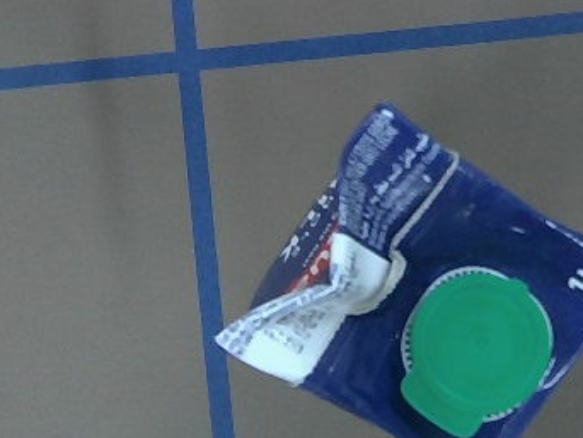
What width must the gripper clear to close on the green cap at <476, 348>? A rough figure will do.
around 4 centimeters

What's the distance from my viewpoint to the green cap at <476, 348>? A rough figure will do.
around 17 centimeters

